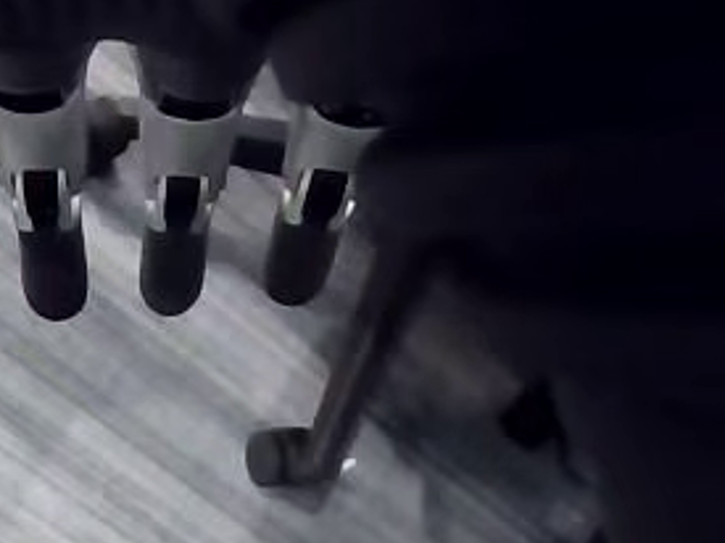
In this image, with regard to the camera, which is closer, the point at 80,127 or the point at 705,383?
the point at 705,383

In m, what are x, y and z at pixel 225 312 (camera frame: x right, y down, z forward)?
(-0.126, 0.036, 0.730)

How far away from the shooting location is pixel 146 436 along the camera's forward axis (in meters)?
0.644

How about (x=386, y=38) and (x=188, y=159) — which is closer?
(x=386, y=38)

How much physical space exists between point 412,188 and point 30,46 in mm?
45

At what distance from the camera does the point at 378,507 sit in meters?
0.749

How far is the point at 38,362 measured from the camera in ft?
2.013

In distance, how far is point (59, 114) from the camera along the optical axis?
0.127m

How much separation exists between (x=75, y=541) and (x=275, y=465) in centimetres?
18.4

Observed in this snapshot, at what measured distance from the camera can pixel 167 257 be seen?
17.7 centimetres

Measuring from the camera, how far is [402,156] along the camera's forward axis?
0.229 feet

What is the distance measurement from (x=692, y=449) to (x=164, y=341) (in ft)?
2.133

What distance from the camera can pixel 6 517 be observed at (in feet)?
1.825

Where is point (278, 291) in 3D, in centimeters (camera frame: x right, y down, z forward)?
(-2.1, 0.5, 19.5)

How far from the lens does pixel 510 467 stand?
86.2cm

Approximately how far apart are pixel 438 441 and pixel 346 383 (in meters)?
0.163

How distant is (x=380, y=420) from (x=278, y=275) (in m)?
0.614

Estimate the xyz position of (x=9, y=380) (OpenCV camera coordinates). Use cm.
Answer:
(-28.2, 8.3, 59.5)

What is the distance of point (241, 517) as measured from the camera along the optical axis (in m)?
0.666

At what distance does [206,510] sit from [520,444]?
14.93 inches
